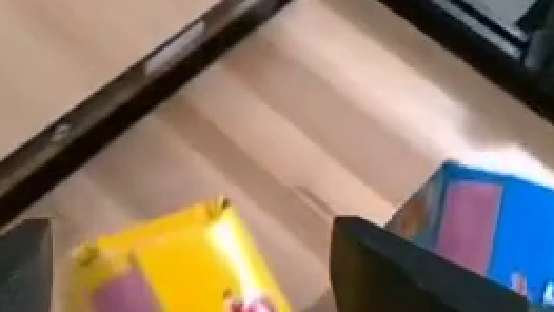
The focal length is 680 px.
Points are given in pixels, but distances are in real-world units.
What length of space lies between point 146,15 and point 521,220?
0.537ft

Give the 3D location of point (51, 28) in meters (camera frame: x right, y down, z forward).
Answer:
(-0.087, -0.050, 0.254)

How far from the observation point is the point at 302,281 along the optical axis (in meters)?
0.287

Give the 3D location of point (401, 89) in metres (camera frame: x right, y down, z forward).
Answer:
(0.058, -0.033, 0.351)

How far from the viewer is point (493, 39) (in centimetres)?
36.4

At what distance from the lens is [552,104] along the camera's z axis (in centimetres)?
36.3

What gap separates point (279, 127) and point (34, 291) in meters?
0.238

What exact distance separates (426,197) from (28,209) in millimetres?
163

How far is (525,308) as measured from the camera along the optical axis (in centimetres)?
8.2

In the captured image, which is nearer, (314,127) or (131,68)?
(131,68)

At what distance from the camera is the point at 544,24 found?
1.185 ft

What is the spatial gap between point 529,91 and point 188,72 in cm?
16.9

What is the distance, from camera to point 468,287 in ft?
0.281

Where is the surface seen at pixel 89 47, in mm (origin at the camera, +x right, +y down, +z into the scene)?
(-72, -42, 255)

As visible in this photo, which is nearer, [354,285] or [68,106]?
[354,285]

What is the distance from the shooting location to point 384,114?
0.341 meters

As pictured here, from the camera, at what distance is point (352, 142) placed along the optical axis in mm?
328

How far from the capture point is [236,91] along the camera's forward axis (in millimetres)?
323

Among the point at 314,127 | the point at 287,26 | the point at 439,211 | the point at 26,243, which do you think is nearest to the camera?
the point at 26,243

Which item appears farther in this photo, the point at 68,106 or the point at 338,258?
the point at 68,106

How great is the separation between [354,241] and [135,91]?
19.0cm

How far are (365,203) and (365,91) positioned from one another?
60mm

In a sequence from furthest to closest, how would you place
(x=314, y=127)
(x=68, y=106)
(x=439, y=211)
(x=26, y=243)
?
(x=314, y=127) > (x=68, y=106) > (x=439, y=211) > (x=26, y=243)
